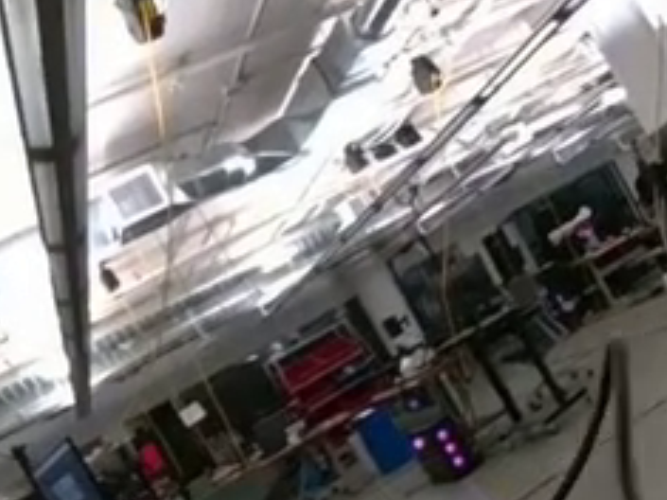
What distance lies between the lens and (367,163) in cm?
550.7

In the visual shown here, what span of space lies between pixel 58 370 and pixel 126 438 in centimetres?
52.6

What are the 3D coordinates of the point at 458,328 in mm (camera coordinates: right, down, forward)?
(770, 480, 5577)

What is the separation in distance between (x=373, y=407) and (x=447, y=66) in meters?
2.036

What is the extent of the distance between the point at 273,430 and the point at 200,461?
1.491 ft

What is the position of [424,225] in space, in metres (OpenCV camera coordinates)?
(0.558, -0.138, 5.582)

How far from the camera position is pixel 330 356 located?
5.509 meters

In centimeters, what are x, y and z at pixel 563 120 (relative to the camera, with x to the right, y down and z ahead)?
(138.3, -76.6, 551.7)

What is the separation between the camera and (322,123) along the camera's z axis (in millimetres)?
5381

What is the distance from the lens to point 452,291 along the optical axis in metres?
5.591

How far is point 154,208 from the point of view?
519.1 cm

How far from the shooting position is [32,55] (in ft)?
8.046

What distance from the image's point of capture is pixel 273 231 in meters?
5.480

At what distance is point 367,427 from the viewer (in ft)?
18.249

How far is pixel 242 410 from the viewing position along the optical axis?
5352mm

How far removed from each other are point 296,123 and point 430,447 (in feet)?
6.904

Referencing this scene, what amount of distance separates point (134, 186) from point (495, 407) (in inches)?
98.88

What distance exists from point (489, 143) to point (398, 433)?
1833 millimetres
